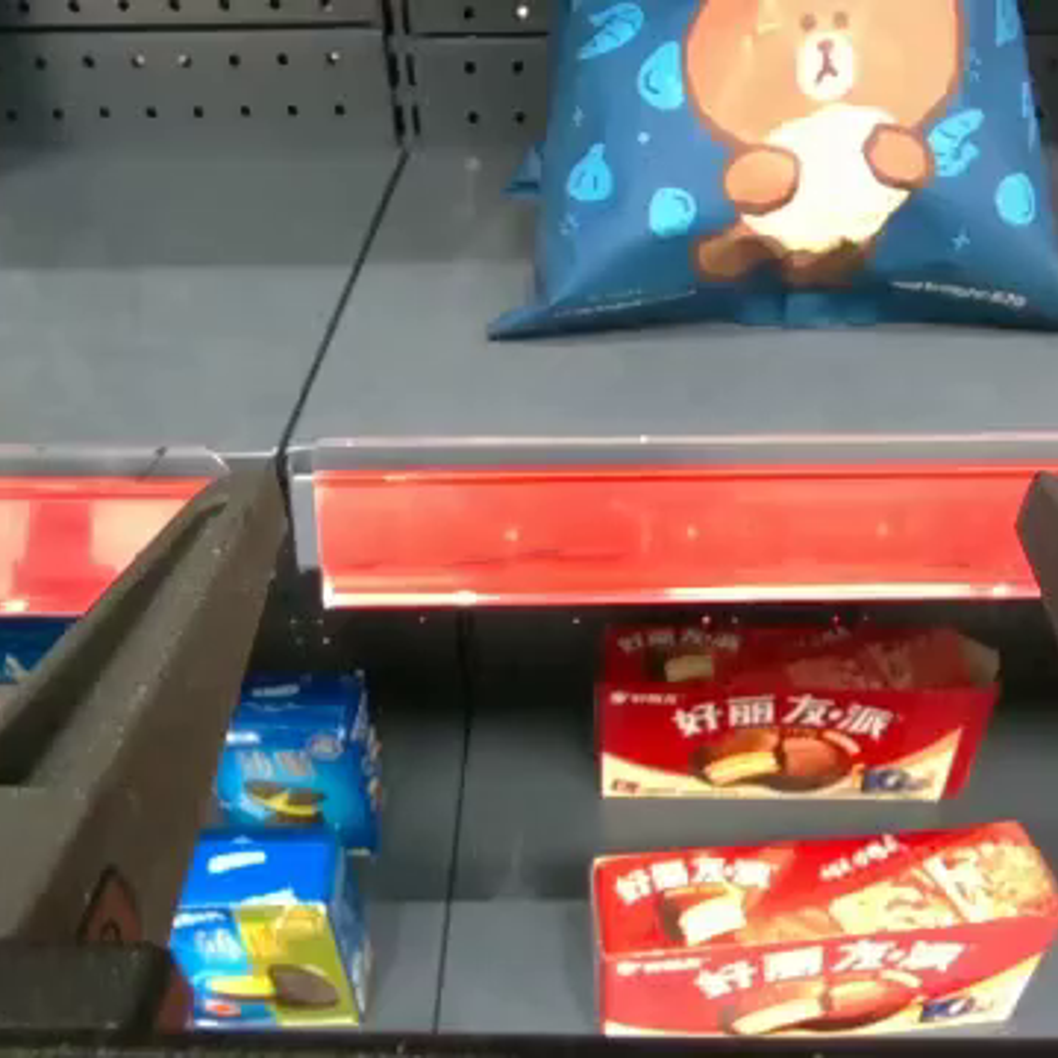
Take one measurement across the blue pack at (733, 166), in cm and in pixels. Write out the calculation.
Actual size: about 16.9 cm
Endpoints: (540, 169), (1045, 163)
Apparent size = sqrt((1045 - 540)^2 + (169 - 163)^2) = 505 px
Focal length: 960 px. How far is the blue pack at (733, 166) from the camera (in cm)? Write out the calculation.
Depth = focal length * actual size / apparent size = 960 * 16.9 / 505 = 32.1 cm
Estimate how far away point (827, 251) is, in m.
0.319
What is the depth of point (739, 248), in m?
0.321
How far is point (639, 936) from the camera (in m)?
0.493
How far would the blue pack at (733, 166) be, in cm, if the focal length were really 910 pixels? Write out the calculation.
Depth = focal length * actual size / apparent size = 910 * 16.9 / 505 = 30.5 cm
